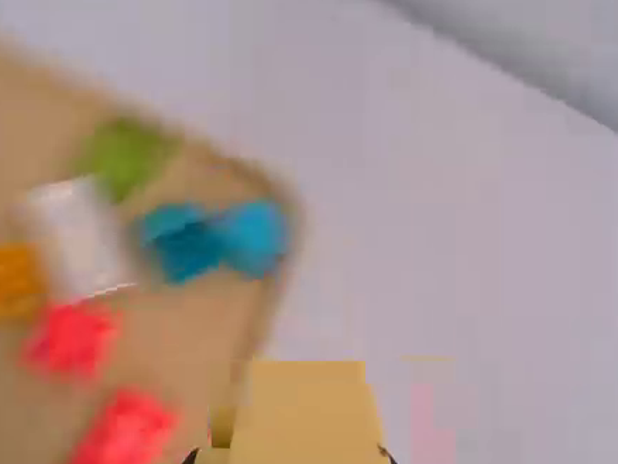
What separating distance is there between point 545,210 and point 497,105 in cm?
9.0

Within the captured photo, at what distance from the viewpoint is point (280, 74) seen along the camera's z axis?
0.371 meters

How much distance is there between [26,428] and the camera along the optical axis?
238 millimetres

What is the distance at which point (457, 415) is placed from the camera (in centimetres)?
32.2

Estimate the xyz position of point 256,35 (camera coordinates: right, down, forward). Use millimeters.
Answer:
(-36, -130, 376)

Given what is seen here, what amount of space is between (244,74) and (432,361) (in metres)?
0.215

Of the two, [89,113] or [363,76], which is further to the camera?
[363,76]

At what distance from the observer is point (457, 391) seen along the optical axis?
1.077 feet

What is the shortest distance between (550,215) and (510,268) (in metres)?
0.065

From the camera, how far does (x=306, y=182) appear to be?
345mm

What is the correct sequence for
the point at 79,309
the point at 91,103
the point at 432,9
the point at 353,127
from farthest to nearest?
the point at 432,9 → the point at 353,127 → the point at 91,103 → the point at 79,309

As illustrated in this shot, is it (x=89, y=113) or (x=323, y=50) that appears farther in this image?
(x=323, y=50)

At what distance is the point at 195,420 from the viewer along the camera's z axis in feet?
0.867

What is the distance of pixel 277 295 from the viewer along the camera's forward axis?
0.306 meters

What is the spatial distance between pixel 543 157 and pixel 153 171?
29.7 centimetres

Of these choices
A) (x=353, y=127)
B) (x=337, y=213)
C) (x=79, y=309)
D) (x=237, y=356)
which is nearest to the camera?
(x=79, y=309)

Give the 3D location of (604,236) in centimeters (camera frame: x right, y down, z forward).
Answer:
(22.5, 0.4, 42.8)

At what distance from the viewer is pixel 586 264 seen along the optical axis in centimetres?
40.9

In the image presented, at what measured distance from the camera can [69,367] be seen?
25.4cm

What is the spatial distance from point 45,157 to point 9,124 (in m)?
0.026

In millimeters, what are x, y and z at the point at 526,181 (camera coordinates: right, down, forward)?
(162, -37, 419)

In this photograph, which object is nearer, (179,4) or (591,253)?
(179,4)

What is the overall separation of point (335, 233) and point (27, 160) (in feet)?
0.578
